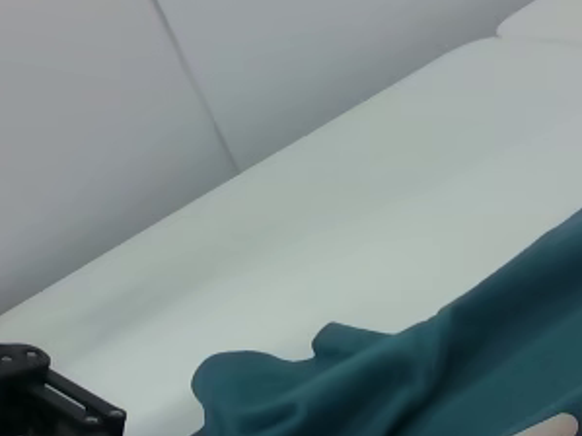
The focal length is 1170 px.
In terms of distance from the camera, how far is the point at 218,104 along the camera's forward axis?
3.011 ft

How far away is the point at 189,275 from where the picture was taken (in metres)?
0.764

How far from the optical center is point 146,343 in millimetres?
697

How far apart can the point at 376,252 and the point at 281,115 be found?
29.7 centimetres

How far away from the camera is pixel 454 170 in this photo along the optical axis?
720 millimetres

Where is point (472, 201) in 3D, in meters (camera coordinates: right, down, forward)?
(0.101, -0.009, 0.666)

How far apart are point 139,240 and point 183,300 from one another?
15.6cm

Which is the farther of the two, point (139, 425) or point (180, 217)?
point (180, 217)

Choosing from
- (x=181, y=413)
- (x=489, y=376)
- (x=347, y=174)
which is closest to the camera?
(x=489, y=376)

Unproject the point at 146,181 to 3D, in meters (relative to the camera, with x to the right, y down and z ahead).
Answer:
(-0.111, -0.028, 0.911)

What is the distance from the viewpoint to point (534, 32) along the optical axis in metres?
0.891

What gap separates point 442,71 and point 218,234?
225 mm

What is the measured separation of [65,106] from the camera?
2.874 feet

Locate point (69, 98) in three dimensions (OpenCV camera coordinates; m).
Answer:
(-0.164, -0.088, 0.876)

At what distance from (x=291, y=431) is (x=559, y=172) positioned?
24.2 cm

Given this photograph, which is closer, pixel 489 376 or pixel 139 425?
pixel 489 376

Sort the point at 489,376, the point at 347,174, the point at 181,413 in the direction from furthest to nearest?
1. the point at 347,174
2. the point at 181,413
3. the point at 489,376

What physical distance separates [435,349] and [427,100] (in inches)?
14.83

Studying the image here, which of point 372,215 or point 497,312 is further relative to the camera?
point 372,215

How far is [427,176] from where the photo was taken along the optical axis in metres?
0.733

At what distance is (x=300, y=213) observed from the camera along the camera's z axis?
0.773m

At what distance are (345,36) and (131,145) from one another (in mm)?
190

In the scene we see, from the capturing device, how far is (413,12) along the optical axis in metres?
0.959
